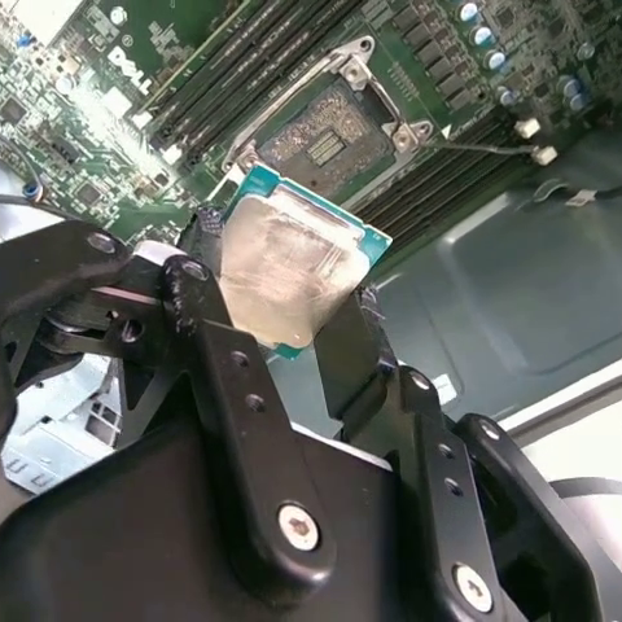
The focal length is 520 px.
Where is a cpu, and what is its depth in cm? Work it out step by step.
Location: (287, 272)
Opposite edges: (223, 231), (343, 300)
Size in the image = sqrt((343 - 223)**2 + (300 - 231)**2) = 138 px
Actual size ~ 4.0 cm
Distance = focal length * actual size / size in the image = 520 * 4.0 / 138 = 15.1 cm
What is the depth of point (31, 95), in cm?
27.4
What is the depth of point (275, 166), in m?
0.29
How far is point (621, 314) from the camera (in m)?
0.21
